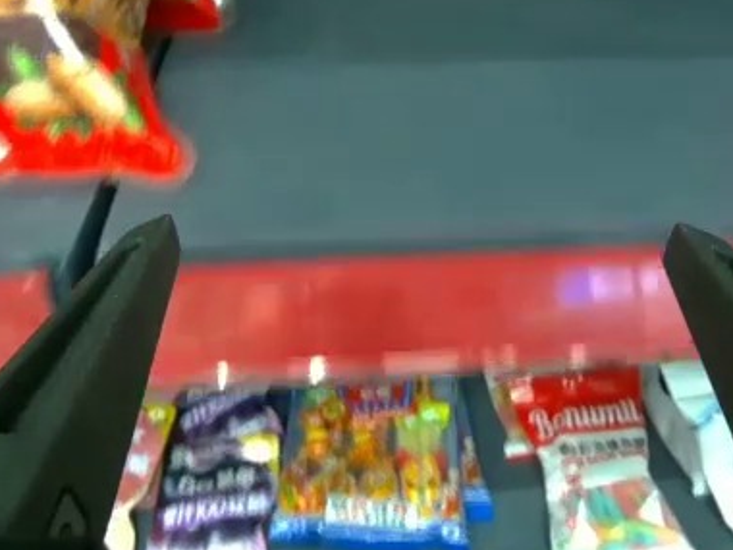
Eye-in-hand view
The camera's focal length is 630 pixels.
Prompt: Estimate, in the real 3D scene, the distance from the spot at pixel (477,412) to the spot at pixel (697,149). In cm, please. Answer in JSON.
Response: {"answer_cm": 39.0}

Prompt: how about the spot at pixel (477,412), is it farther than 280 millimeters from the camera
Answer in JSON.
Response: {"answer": true}

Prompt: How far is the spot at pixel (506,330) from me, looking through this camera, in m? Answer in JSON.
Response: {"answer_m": 0.209}

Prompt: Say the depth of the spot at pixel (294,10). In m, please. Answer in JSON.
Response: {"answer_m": 0.334}

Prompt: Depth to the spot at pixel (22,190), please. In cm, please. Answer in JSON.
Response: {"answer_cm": 22.9}

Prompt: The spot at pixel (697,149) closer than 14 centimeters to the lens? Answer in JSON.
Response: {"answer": false}

